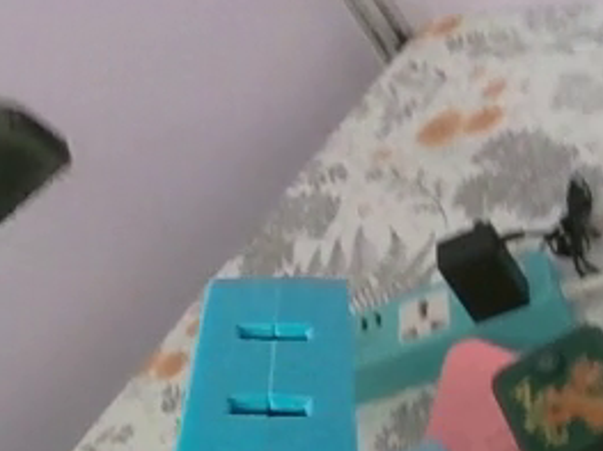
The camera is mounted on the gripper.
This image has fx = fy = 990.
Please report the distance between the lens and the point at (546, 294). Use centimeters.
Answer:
56.5
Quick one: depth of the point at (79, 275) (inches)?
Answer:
32.1
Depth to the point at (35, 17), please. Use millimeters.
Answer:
767
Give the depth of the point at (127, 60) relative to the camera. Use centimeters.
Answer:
82.2
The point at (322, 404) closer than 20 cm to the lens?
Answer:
yes
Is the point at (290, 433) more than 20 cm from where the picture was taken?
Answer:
no
